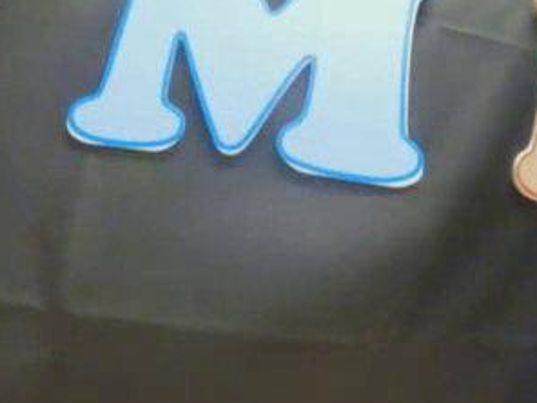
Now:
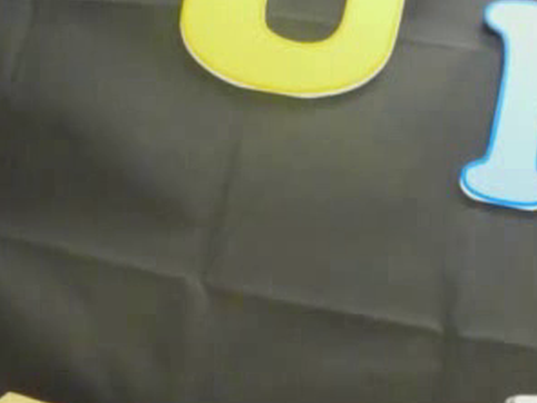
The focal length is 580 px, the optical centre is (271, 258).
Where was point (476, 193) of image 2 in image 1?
[84, 134]
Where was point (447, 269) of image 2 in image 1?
[46, 230]
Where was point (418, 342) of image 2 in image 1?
[21, 324]
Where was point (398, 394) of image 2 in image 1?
[9, 392]
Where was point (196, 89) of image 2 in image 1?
out of view
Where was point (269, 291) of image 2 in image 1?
out of view
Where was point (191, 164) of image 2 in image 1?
out of view
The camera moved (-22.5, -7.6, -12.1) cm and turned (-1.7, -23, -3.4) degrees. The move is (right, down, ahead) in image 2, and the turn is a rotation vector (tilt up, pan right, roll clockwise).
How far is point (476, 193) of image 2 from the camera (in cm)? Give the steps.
Same point in image 1: (84, 134)
Lens distortion: too large to triangulate
Depth ≈ 74.7 cm
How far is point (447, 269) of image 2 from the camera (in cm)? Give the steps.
Same point in image 1: (46, 230)
Lens distortion: too large to triangulate
Depth ≈ 75.8 cm
